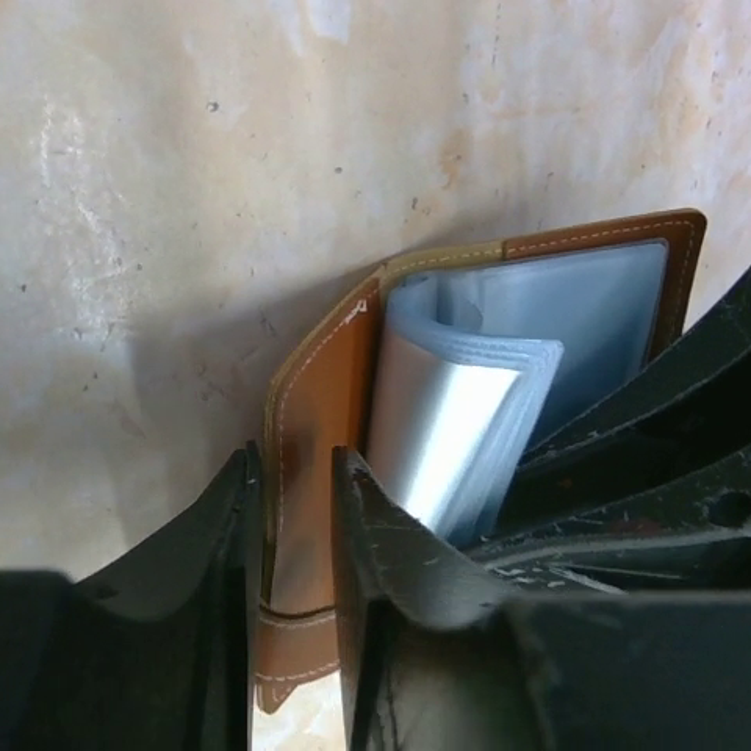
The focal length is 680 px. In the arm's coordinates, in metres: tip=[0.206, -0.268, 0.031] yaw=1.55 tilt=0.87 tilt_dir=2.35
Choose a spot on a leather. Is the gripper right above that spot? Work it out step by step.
Leather: pixel (319, 395)
Spot straight below the gripper: (247, 439)
Offset right in the picture ≈ 0.012 m
Offset up in the picture ≈ 0.012 m
Picture right, in the arm's axes = (cos(yaw), sin(yaw)) = (cos(1.55), sin(1.55)) = (0.021, 1.000)
Picture up, in the arm's axes = (-sin(yaw), cos(yaw)) = (-1.000, 0.021)
Move = offset right × picture right + offset up × picture up = 0.012 × (0.021, 1.000) + 0.012 × (-1.000, 0.021) = (-0.012, 0.012) m
Goal = tip + move = (0.206, -0.268) + (-0.012, 0.012) = (0.194, -0.256) m
Length of the move = √((-0.012)² + 0.012²) = 0.017 m
Lined up (within 0.02 m)? 0.017 < 0.02, so yes
